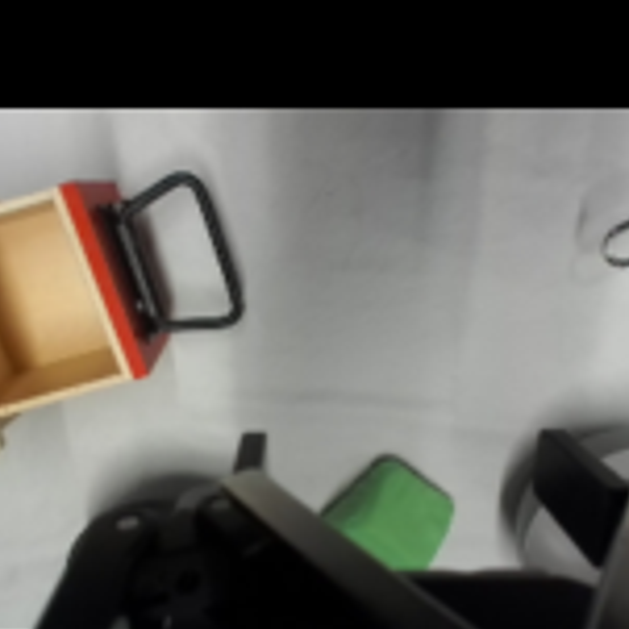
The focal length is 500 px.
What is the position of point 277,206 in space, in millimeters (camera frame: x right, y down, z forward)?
(-27, -75, 367)

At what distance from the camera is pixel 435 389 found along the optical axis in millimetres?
395

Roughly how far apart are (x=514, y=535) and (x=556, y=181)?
28.8cm

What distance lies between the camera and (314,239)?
14.62 inches

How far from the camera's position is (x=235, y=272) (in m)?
0.376

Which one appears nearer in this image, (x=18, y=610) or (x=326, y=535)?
(x=326, y=535)

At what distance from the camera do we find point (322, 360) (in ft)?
1.278

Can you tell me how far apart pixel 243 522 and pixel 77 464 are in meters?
0.371

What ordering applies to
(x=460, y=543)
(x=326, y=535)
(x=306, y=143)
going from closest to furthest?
(x=326, y=535), (x=306, y=143), (x=460, y=543)

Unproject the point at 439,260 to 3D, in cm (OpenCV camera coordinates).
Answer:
(9.0, -3.8, 37.5)

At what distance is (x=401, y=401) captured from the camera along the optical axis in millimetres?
397

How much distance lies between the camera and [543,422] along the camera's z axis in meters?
0.401

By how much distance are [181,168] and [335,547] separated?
0.328 m

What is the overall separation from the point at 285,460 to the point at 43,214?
0.847 feet

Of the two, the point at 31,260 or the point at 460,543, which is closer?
the point at 31,260

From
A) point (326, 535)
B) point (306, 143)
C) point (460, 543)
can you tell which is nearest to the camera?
point (326, 535)

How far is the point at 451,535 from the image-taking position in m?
0.422

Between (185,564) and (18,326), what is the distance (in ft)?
1.133

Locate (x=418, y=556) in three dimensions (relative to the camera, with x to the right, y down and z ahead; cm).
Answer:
(8.1, 18.7, 37.3)

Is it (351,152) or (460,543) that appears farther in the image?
(460,543)

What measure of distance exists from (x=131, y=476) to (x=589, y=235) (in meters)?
0.401

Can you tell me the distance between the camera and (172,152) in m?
0.359

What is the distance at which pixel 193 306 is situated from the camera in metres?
0.380
